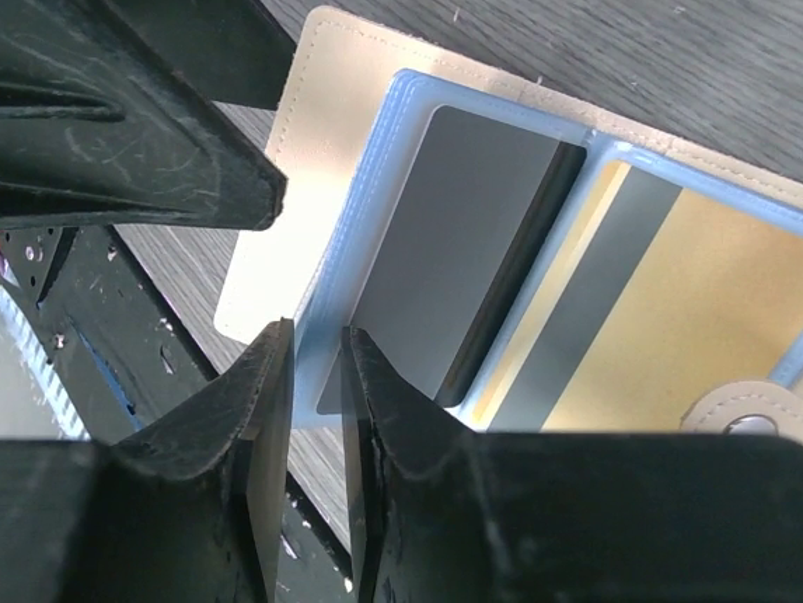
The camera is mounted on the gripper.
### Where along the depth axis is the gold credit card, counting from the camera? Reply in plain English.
It's 14.3 cm away.

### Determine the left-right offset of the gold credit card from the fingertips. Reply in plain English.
Approximately 8.8 cm to the right.

